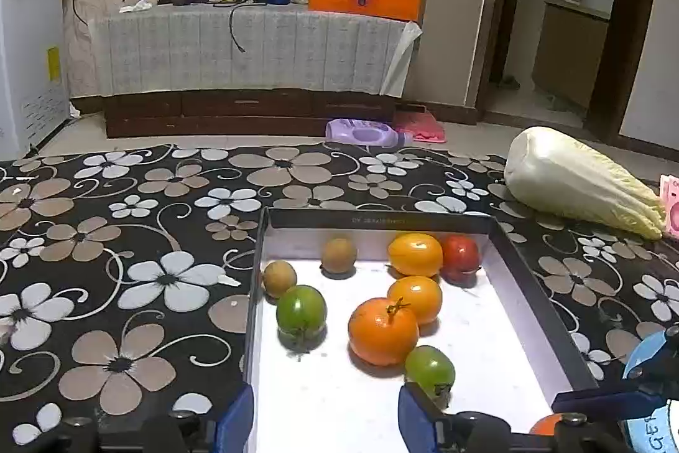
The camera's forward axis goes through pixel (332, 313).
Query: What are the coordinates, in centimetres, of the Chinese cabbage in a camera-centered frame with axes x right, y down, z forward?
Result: (24.8, -10.0, 40.7)
